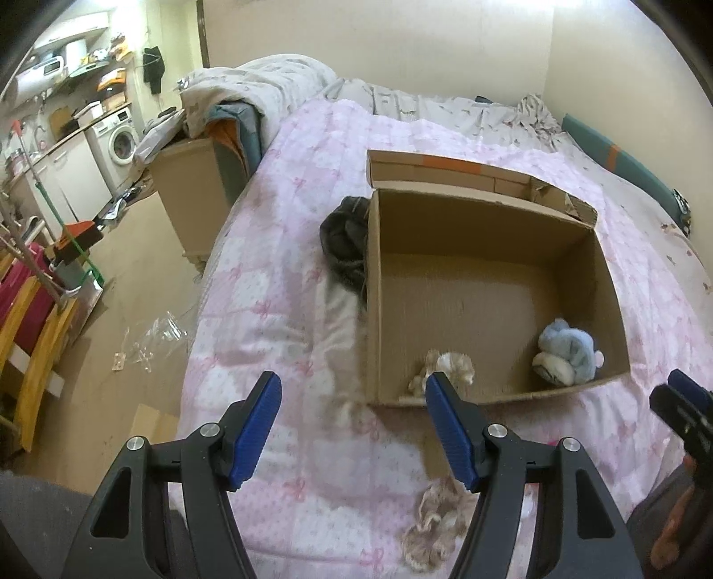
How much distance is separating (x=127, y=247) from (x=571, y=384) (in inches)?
76.18

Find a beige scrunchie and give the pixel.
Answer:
(448,365)

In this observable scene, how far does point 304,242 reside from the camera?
1.255 feet

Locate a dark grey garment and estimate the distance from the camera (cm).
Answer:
[346,241], 34.6 cm

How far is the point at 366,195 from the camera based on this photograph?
476mm

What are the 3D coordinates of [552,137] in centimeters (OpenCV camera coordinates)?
(102.6, -85.0, 93.8)

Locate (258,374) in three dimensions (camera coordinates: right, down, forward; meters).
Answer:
(-0.095, 0.072, 0.258)

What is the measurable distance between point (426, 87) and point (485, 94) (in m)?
0.387

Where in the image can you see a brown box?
(192,192)

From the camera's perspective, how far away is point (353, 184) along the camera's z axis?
48.8cm

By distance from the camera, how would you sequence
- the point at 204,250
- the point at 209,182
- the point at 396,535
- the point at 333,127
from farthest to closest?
the point at 204,250
the point at 209,182
the point at 333,127
the point at 396,535

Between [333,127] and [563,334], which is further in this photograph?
[333,127]

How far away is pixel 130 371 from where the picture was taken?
0.762 meters

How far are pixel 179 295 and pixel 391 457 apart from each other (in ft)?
3.583

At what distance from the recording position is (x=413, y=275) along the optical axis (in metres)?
0.318

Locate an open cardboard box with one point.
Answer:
[373, 312]

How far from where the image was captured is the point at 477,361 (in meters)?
0.274

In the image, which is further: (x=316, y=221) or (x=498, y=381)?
(x=316, y=221)

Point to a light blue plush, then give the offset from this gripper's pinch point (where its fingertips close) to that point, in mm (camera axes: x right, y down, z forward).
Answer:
[566, 352], offset (227, 18, 93)

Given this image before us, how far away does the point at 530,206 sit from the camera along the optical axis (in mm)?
247

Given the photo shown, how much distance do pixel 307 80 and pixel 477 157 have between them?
65.6 cm

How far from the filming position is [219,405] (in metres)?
0.240
